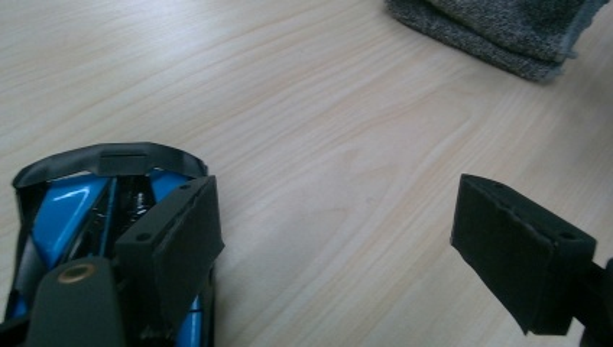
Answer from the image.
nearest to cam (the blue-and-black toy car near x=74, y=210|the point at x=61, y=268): the point at x=61, y=268
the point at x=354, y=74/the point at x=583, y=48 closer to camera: the point at x=354, y=74
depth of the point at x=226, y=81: 7.5 inches
